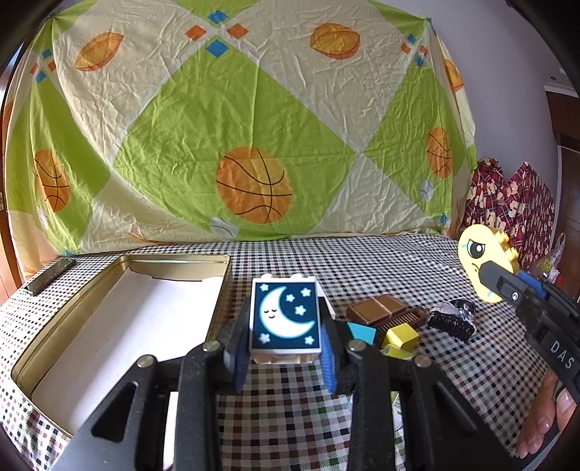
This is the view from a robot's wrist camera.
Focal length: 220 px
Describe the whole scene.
A checked cloth covers a flat surface, with an open gold-rimmed container on the left and several small items, including brown, blue and yellow ones, near the middle. Black gripper parts reach in from the bottom and the right, near a moon-and-stars block and a yellow smiling toy. A green and white cloth with basketballs hangs behind.
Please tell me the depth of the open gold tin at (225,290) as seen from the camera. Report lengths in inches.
9.6 inches
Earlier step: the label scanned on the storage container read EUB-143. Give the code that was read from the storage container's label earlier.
The label read EUB-143.
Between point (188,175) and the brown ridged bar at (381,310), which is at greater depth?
point (188,175)
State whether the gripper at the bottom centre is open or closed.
Partly closed, around an object
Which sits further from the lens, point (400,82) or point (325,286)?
point (400,82)
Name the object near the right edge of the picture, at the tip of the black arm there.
A yellow toy with a smiling face
